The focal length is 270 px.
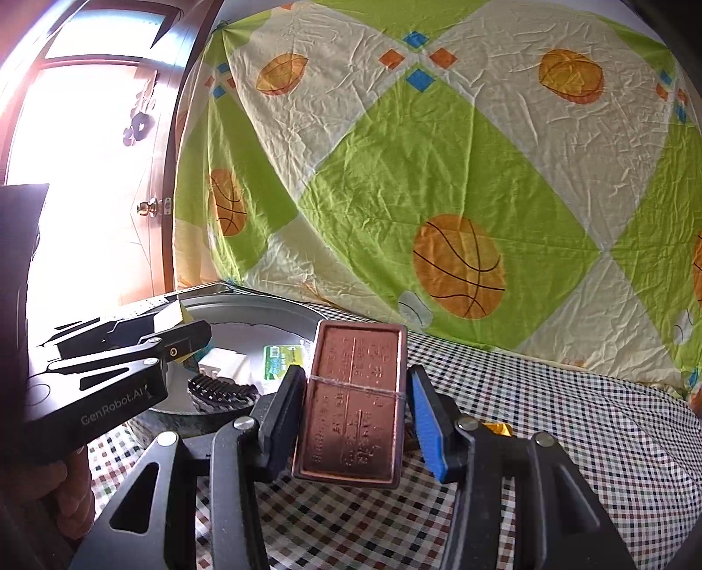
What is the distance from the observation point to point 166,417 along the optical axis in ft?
0.451

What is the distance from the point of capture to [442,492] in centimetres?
17.0

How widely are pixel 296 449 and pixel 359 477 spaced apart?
0.088 feet

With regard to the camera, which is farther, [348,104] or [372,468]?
[348,104]

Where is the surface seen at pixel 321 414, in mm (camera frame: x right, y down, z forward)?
(-13, 45, 100)

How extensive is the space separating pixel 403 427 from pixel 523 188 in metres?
0.375

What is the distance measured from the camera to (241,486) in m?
0.050

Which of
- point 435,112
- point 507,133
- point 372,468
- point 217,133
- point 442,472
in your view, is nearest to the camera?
point 442,472

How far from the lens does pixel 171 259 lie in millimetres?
690

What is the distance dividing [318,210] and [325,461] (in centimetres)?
44.4

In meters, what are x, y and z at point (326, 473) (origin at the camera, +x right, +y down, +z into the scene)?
(-0.011, 0.065, 0.086)

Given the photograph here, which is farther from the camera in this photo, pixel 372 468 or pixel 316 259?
pixel 316 259

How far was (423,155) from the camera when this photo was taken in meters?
0.357

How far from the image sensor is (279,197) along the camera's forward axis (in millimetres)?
510

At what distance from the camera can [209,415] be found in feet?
0.483

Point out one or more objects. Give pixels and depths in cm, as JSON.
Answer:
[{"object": "copper box", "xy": [353, 401], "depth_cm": 10.3}]

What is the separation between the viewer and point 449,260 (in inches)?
15.38

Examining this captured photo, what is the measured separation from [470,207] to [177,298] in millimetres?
584
